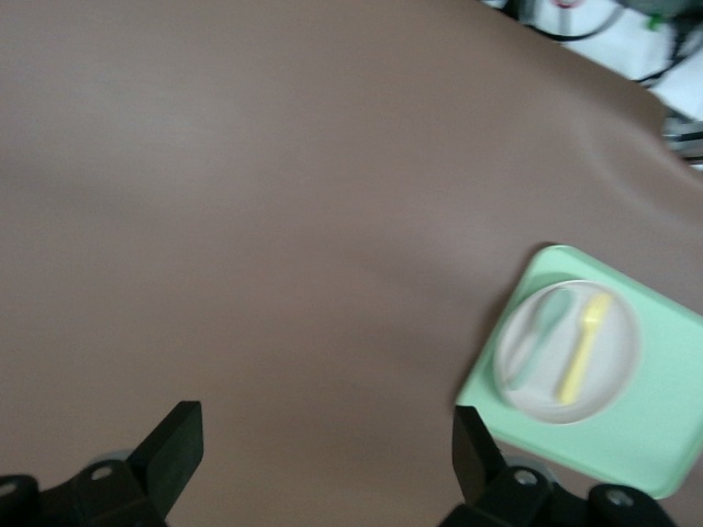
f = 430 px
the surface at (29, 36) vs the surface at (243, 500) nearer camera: the surface at (29, 36)
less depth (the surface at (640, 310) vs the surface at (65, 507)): the surface at (65, 507)
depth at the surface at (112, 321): 485 millimetres
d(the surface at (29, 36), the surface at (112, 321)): 305 millimetres
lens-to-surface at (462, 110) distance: 498 millimetres
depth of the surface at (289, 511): 554 millimetres
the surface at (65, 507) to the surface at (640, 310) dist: 642 millimetres
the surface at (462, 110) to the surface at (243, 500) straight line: 556 millimetres
